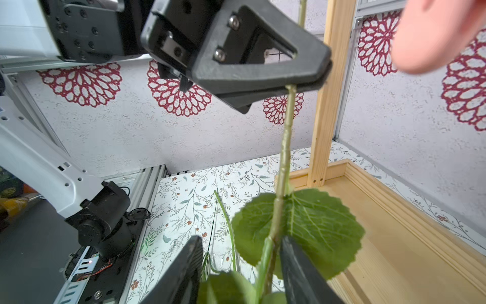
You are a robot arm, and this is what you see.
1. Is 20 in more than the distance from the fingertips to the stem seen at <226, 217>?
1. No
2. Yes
2
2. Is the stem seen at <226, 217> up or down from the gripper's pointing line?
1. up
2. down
2
